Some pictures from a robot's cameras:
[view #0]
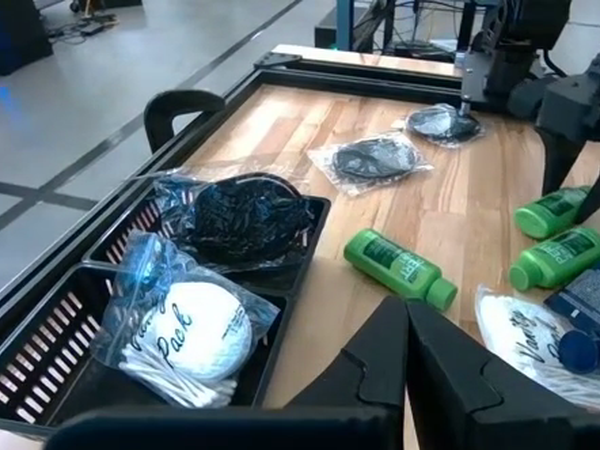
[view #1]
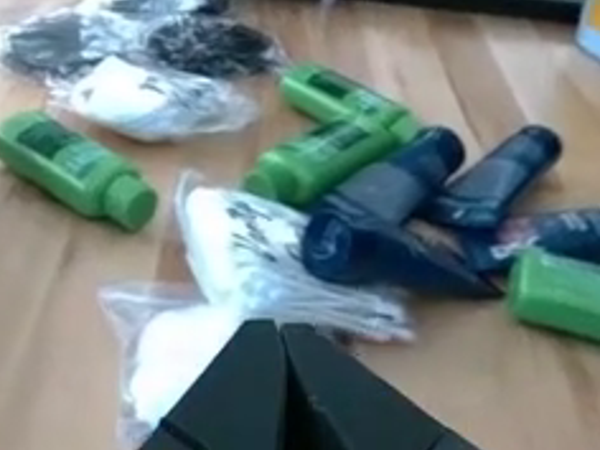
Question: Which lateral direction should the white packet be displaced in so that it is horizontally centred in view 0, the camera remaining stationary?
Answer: left

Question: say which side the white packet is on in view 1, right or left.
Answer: left

